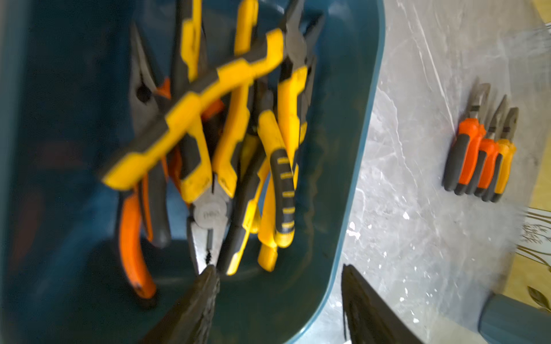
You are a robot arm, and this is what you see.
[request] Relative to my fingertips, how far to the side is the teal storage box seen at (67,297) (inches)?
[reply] 4.4 in left.
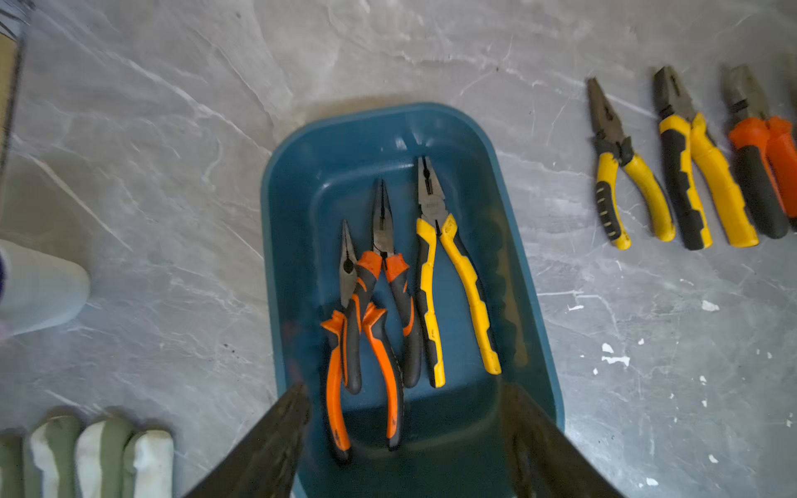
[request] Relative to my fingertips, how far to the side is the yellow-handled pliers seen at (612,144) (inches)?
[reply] 7.8 in right.
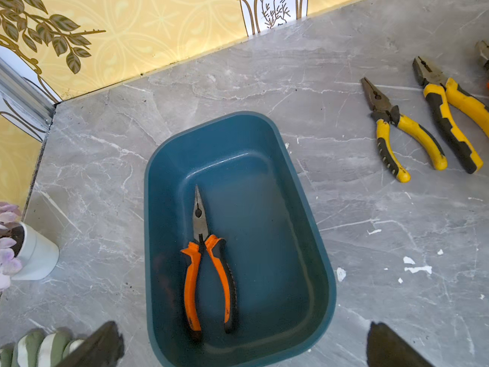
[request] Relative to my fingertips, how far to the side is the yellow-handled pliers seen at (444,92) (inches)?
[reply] 10.0 in right.
